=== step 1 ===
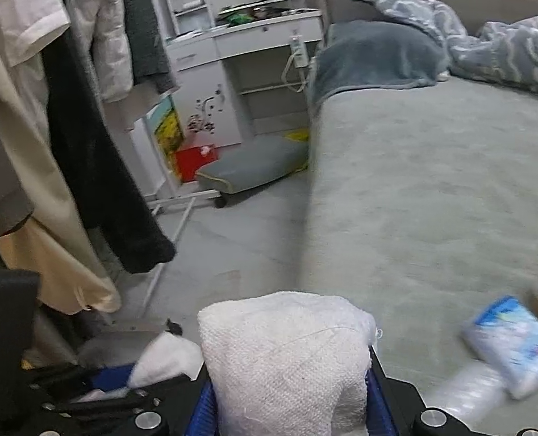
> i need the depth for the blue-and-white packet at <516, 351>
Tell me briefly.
18 cm, roughly.
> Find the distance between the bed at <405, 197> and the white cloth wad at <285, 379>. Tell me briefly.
It comes to 37 cm.
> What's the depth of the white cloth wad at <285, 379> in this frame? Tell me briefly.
Looks like 9 cm.
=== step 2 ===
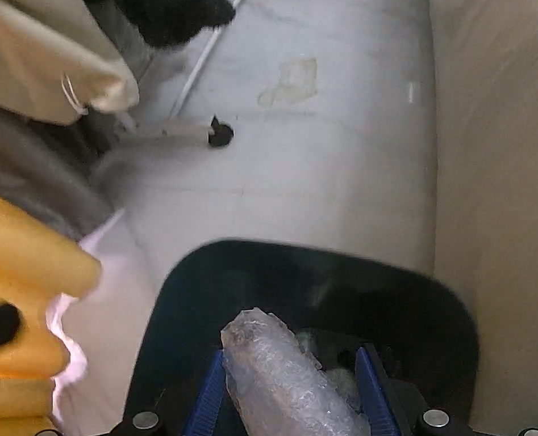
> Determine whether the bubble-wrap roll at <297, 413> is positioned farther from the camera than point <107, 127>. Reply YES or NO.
NO
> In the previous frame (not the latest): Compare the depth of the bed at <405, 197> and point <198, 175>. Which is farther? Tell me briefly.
Point <198, 175> is the farther one.
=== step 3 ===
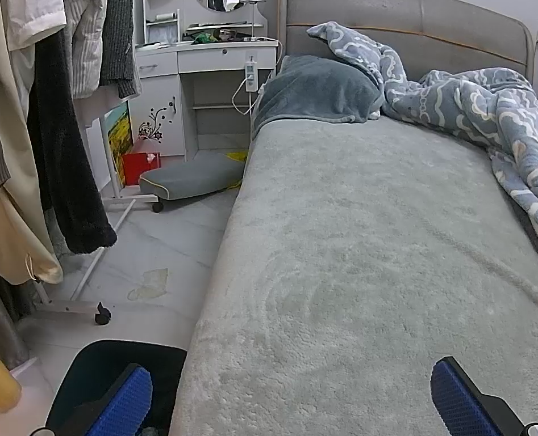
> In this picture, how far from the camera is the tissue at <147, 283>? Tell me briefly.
I'd say 106 cm.
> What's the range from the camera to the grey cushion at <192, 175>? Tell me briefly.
Somewhere near 153 cm.
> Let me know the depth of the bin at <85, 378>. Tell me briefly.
Close to 47 cm.
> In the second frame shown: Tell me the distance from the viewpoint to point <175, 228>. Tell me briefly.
Roughly 62 cm from the viewpoint.
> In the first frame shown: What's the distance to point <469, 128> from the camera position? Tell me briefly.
Around 55 cm.
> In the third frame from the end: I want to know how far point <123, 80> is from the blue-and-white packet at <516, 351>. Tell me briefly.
About 109 cm apart.
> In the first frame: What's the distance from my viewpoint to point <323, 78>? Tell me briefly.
Estimated at 99 cm.
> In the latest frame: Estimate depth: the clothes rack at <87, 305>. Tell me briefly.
88 cm, roughly.
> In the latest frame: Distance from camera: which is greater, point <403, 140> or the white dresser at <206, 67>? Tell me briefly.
The white dresser at <206, 67> lies farther out.
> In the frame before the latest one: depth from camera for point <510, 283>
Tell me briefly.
Somewhere near 14 cm.
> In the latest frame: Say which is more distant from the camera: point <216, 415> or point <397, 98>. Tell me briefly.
Point <397, 98> is the more distant one.
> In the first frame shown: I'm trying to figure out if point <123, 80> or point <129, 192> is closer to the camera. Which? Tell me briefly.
Point <129, 192> is closest.
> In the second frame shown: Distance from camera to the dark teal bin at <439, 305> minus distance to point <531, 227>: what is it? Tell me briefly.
7 cm farther.
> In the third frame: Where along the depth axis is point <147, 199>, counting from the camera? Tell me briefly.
It's about 146 cm away.
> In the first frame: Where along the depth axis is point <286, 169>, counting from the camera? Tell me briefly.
Looks like 147 cm.
